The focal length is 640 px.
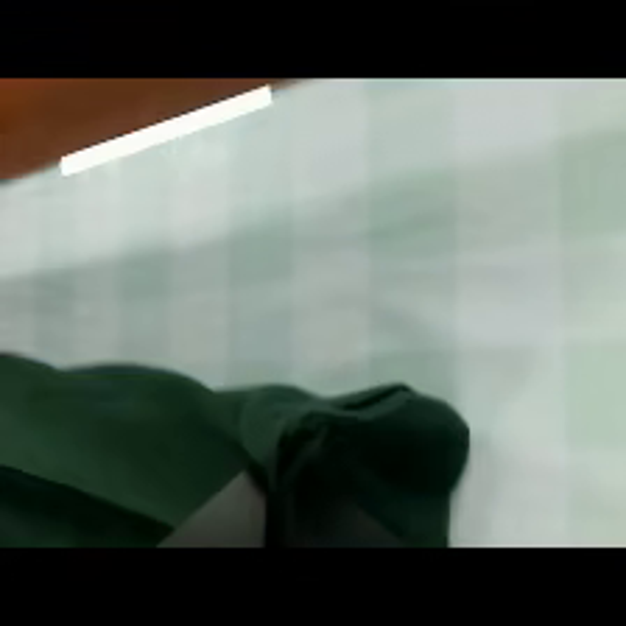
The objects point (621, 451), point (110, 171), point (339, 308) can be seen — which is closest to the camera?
point (621, 451)

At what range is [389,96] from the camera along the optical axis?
0.288 metres

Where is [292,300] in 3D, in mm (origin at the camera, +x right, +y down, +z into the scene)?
(10, -23, 310)

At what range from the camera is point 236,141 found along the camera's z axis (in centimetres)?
33.6

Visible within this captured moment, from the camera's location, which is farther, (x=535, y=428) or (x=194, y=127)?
(x=194, y=127)

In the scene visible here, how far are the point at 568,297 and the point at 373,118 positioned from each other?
11.9 centimetres

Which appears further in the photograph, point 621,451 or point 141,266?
point 141,266

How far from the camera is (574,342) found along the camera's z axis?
23.9cm

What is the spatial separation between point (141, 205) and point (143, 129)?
0.045m

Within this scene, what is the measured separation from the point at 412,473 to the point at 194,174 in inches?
7.84

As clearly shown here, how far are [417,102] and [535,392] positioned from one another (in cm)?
13.5

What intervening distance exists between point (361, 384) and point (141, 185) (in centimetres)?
18.2

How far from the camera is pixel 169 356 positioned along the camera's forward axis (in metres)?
0.351

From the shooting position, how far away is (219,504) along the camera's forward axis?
0.152 m

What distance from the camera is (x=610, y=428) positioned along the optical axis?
0.756 ft

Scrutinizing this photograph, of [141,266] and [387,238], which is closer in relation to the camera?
[387,238]

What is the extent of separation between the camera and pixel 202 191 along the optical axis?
34.6cm

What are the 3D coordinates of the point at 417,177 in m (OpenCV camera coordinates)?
(0.063, -0.074, 0.278)

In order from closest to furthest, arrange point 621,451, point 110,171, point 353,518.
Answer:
point 353,518 < point 621,451 < point 110,171

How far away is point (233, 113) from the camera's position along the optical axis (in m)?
0.338

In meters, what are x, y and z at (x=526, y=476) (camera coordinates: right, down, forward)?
(0.097, 0.049, 0.245)

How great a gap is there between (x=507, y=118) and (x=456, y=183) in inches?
1.20

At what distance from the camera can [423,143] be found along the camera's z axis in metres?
0.278
